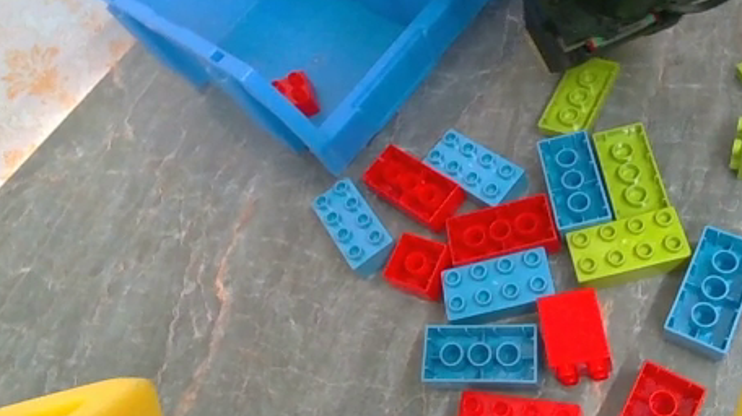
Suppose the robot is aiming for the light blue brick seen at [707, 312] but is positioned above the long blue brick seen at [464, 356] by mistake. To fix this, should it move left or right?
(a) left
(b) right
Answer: (b)
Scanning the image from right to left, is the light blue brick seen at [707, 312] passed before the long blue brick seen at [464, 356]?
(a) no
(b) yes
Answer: (b)
